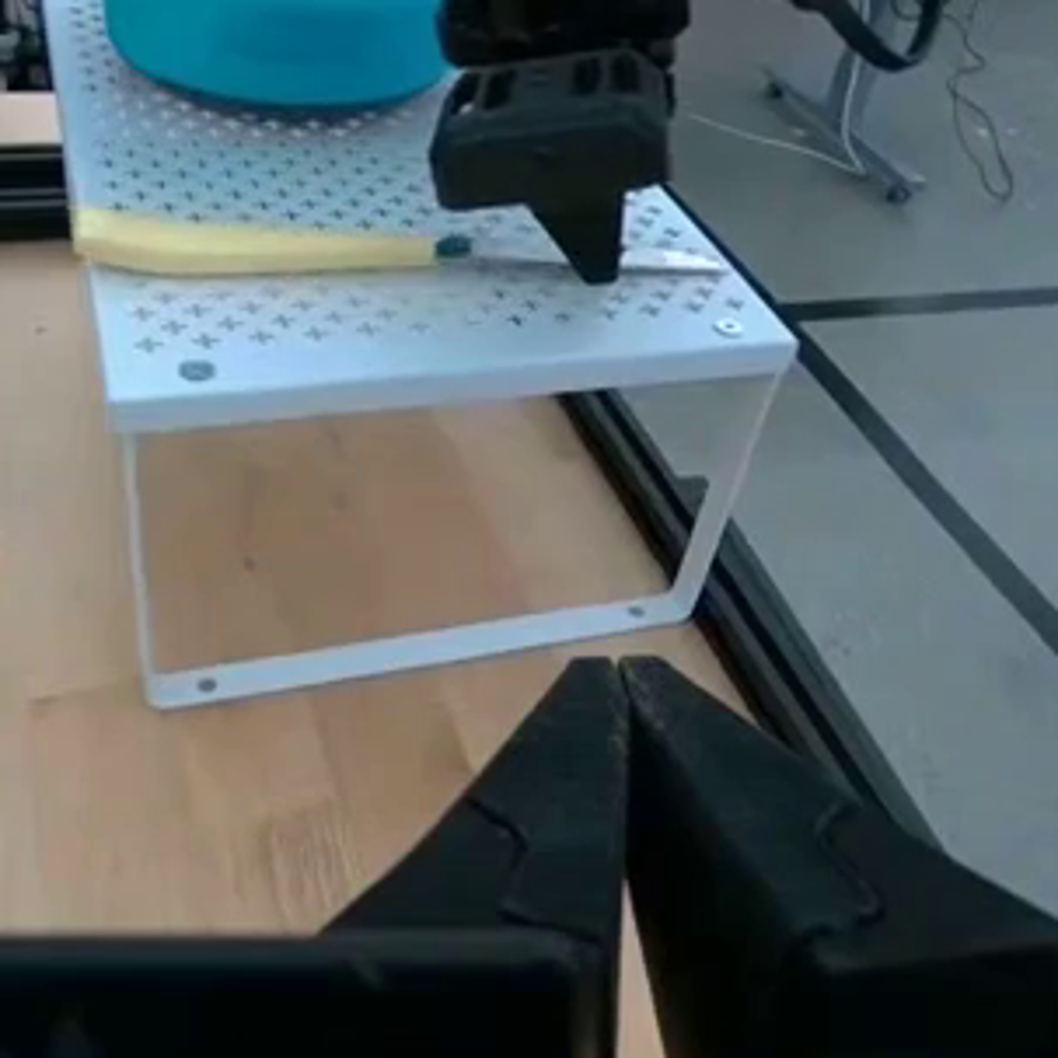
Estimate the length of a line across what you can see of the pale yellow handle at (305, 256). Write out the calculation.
Real size ≈ 11.0 cm
Edge pixels: (76, 237), (431, 267)
Apparent size = √((431 − 76)² + (267 − 237)²) = 356 px
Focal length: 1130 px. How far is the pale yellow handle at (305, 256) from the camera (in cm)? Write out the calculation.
Distance from the camera = focal length × real size / apparent size = 1130 × 11.0 / 356 = 34.9 cm
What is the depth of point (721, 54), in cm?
354.2
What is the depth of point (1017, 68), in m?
3.87
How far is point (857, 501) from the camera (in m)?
1.96
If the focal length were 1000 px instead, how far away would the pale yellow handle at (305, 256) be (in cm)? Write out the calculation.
Distance from the camera = focal length × real size / apparent size = 1000 × 11.0 / 356 = 30.9 cm
